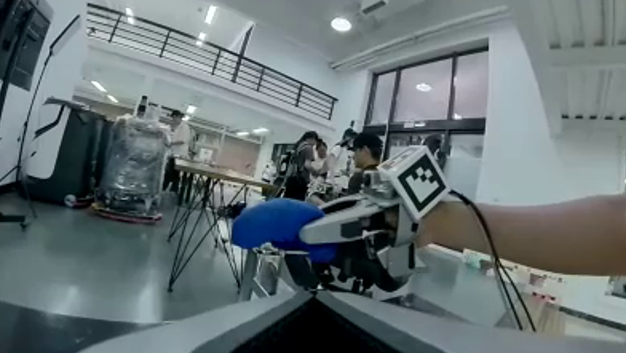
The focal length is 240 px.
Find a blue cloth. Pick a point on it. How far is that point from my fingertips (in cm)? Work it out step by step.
Where the fingertips would meet: pixel (326, 290), depth: about 11.0 cm
Blue cloth: pixel (275, 222), depth: about 28.4 cm
Forward = object depth - fingertip depth = 28.4 - 11.0 = 17.4 cm
Right of the fingertips: about -4.9 cm
Down from the fingertips: about -0.1 cm
Total distance = sqrt(forward^2 + right^2 + down^2) = sqrt(17.4^2 + (-4.9)^2 + (-0.1)^2) = 18.1 cm
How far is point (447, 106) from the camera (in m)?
4.835
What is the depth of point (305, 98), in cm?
697.1
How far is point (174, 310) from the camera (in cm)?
109.6
